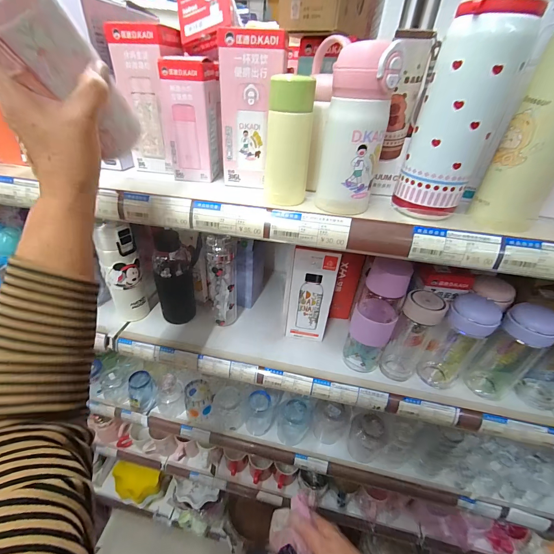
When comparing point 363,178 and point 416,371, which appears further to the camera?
point 416,371

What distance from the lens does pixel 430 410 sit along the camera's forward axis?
19.59 inches

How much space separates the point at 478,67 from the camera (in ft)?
0.93

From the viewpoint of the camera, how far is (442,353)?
1.788 ft

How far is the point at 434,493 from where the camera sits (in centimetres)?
67.8

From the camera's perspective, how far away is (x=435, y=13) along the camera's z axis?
13.01 inches

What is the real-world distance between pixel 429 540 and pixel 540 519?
31.7cm

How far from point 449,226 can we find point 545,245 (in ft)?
0.31

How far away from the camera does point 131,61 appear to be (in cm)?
38.9

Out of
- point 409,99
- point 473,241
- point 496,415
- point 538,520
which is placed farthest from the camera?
point 538,520

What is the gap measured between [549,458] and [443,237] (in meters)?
0.80

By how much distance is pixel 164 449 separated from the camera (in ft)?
2.94

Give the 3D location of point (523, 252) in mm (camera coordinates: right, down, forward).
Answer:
(260, -24, 327)

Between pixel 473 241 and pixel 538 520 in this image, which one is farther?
pixel 538 520

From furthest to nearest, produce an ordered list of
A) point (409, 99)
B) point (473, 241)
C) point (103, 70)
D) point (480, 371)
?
point (480, 371), point (409, 99), point (473, 241), point (103, 70)

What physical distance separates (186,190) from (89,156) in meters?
0.14

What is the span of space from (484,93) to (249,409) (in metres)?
0.67

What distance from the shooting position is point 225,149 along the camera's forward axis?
40.0 centimetres

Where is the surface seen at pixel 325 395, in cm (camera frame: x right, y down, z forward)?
(8.6, 21.5, 51.7)

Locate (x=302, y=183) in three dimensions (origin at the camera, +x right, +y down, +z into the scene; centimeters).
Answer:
(3.0, -11.5, 37.7)

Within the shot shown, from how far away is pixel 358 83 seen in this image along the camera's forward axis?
304 mm

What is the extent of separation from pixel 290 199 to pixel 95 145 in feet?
0.71

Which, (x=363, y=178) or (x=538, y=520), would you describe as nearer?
(x=363, y=178)
